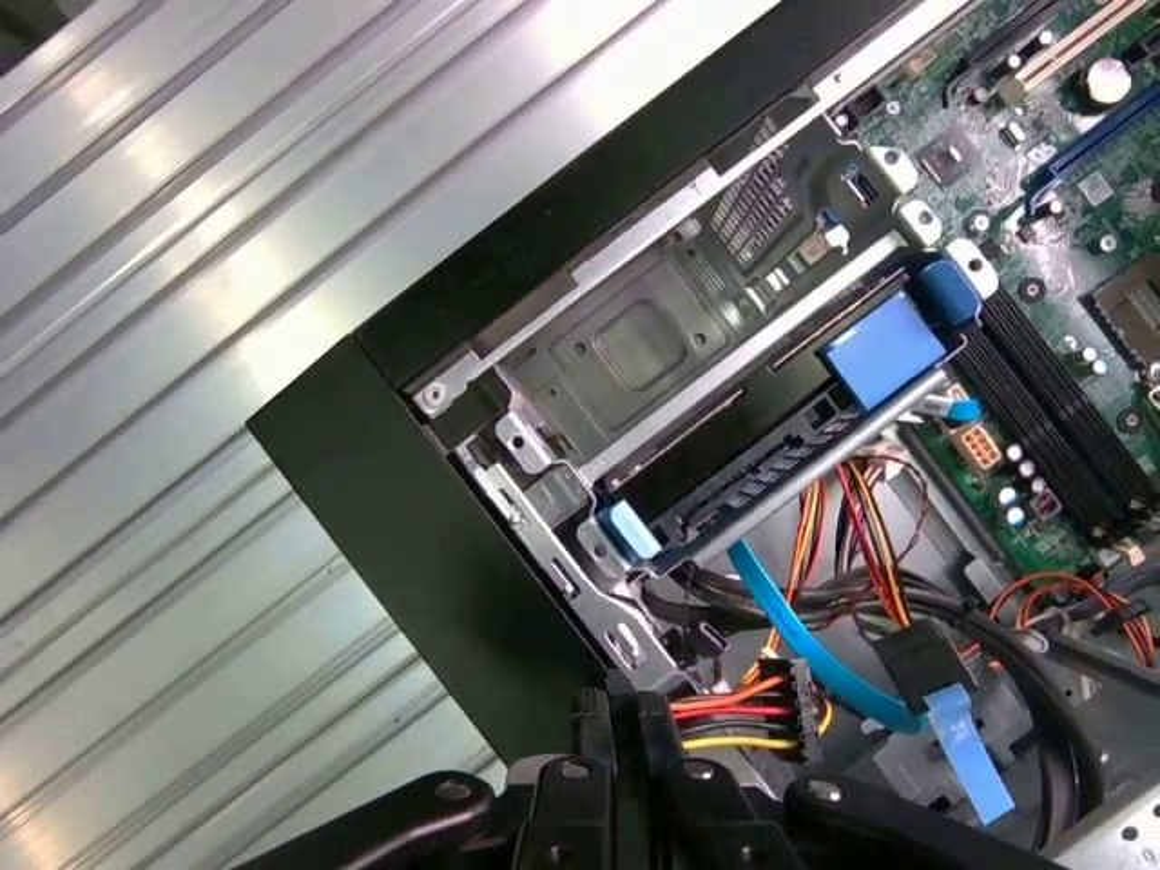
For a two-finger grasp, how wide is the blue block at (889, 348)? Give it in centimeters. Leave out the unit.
2.7
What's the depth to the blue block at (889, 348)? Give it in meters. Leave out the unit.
0.191
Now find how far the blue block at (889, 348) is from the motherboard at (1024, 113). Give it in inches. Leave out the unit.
8.9
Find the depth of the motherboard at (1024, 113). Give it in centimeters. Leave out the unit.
32.8
